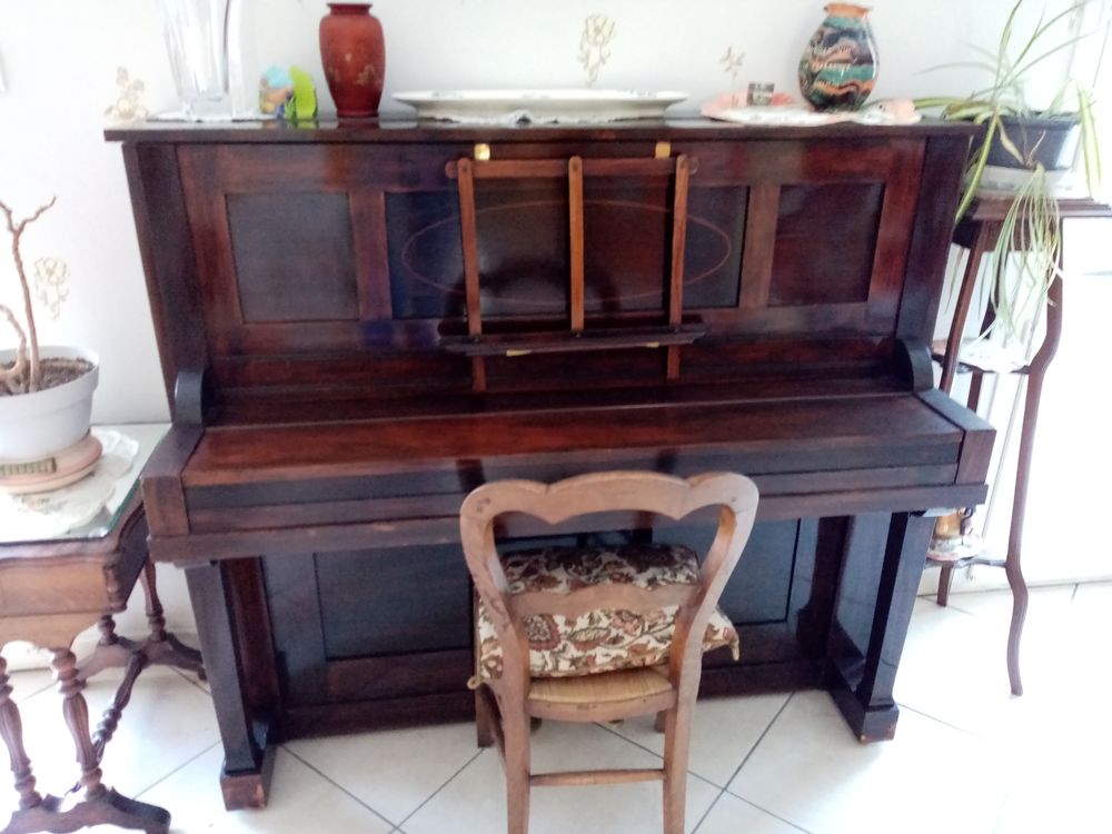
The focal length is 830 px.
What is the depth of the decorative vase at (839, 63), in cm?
162.5
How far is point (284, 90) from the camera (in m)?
1.450
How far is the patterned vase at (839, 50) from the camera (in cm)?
162.5
